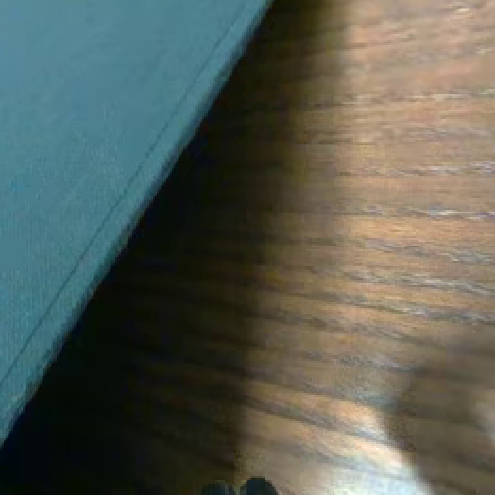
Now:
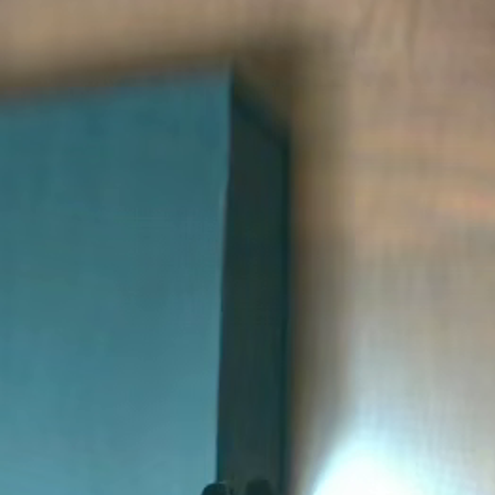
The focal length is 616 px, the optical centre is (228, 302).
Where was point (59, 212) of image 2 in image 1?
out of view
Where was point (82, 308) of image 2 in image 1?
out of view
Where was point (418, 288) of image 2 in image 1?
out of view
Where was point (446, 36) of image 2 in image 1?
out of view
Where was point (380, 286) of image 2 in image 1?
out of view
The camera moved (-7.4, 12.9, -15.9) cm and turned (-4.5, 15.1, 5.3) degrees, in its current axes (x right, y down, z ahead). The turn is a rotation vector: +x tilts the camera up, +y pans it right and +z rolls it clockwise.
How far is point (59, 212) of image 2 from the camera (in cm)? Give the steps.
Match in image 1: out of view, so can't triangulate
Estimated depth ≈ 25.0 cm
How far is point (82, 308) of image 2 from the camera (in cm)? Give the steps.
Match in image 1: out of view, so can't triangulate
Estimated depth ≈ 24.4 cm
